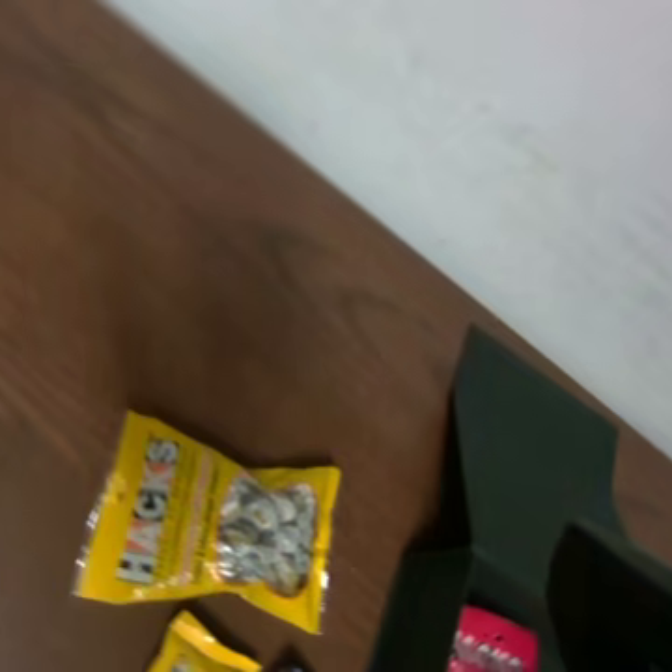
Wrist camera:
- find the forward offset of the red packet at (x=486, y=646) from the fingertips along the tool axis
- roughly 215 millimetres
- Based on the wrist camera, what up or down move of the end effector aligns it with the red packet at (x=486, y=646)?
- down by 311 millimetres
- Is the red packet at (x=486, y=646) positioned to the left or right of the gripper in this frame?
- right
